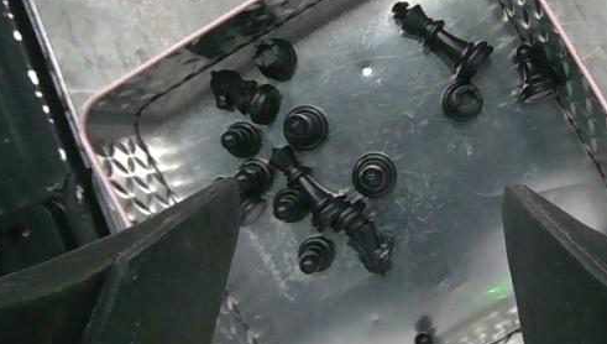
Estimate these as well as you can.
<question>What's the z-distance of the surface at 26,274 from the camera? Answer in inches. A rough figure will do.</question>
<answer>4in</answer>
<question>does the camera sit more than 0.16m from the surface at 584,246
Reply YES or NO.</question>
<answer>NO</answer>
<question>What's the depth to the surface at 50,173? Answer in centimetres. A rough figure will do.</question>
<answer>27cm</answer>
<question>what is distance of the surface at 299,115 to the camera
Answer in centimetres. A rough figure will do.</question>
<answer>23cm</answer>
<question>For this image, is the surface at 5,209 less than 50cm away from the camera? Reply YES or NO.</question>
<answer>YES</answer>
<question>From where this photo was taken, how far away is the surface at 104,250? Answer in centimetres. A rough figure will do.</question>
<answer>10cm</answer>
